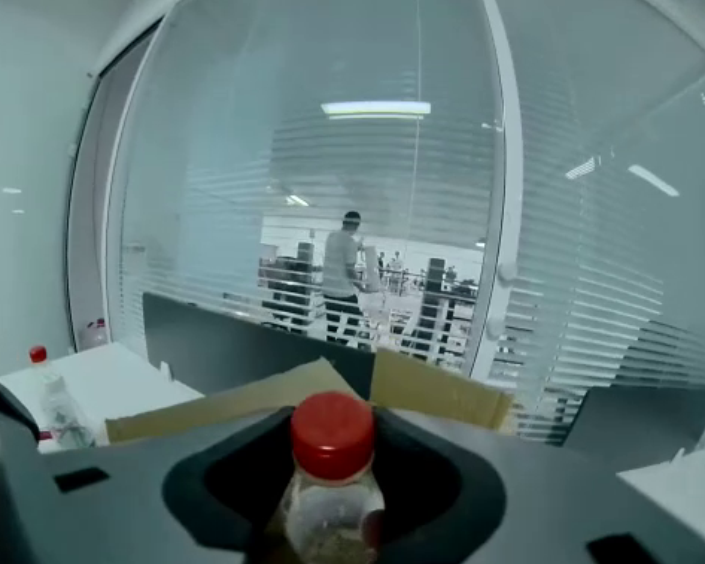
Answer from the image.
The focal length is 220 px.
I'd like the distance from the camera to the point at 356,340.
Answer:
17.4 in.
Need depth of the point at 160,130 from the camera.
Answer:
20.9 in.
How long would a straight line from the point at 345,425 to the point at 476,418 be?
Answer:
8.4 in.
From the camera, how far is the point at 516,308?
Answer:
13.8 in.
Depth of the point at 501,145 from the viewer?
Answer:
13.4 in.
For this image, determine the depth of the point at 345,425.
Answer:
3.2 in.
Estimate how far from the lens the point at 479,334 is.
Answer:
14.7 in.
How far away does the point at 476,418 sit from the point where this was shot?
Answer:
8.3 in.
